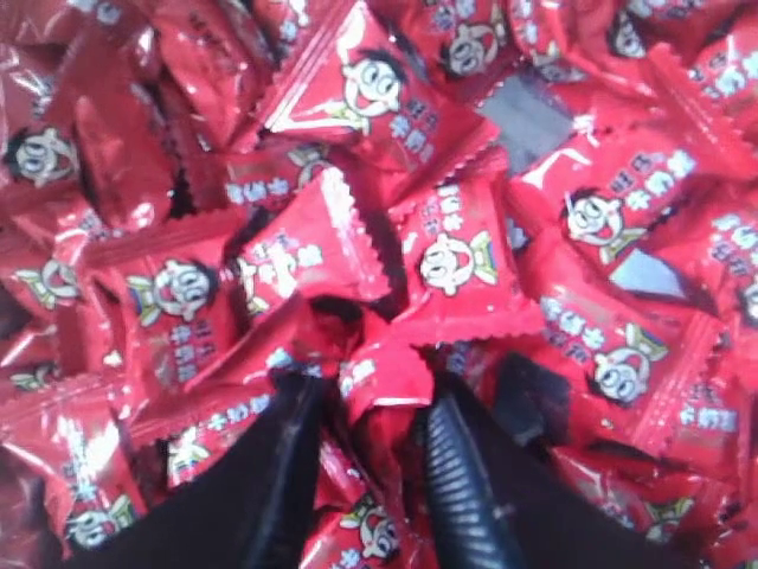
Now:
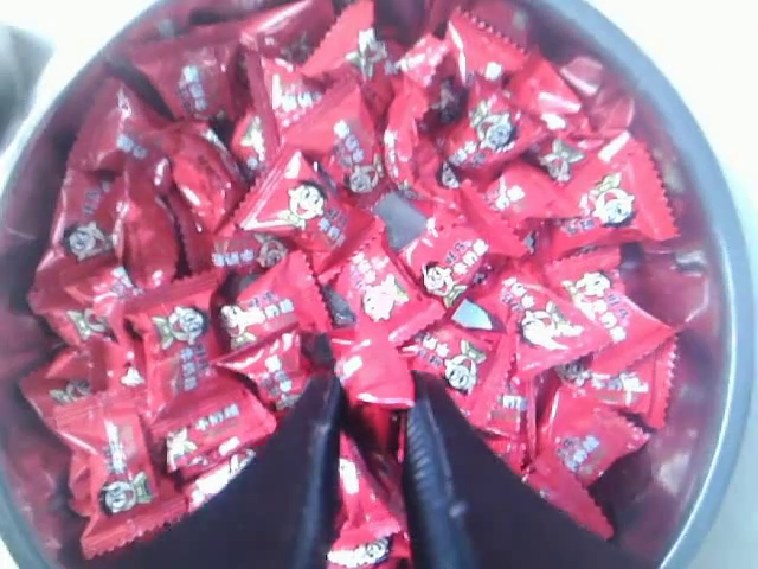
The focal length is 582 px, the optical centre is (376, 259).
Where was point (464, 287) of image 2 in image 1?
[642, 231]
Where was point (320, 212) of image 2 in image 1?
[394, 106]
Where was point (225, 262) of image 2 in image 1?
[246, 190]
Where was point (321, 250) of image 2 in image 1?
[394, 169]
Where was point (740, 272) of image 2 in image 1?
out of view
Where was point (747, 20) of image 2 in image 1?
out of view
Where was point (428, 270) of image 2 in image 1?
[575, 203]
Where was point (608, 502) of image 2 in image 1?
out of view
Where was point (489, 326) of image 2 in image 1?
[679, 294]
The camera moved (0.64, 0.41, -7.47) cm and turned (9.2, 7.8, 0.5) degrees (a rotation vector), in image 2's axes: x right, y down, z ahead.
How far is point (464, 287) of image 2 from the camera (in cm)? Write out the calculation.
Match in image 1: (642, 231)
Lens distortion: small
Corrected for the turn = (642, 231) rotated by (-9.2, -7.8, -0.5) degrees = (552, 322)
Shift in x = 552 - 464 = 88 px
Pixels from centre = 552 - 376 = 176 px
Depth = (focal length * move right - pixels from centre * move ahead) / shift = (582 * 0.64 - 176 * (-7.47)) / 88 = (372.48 - (-1314.72)) / 88 = 1687.2 / 88 = 19.2 cm
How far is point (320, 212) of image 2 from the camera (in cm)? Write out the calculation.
Match in image 1: (394, 106)
Lens distortion: small
Corrected for the turn = (394, 106) rotated by (-9.2, -7.8, -0.5) degrees = (314, 202)
Shift in y = 202 - 212 = -10 px
Pixels from centre = 202 - 259 = -57 px
Depth = (focal length * move down - pixels from centre * move ahead) / shift = (582 * 0.41 - (-57) * (-7.47)) / (-10) = (238.62 - 425.79) / (-10) = -187.17 / (-10) = 18.7 cm
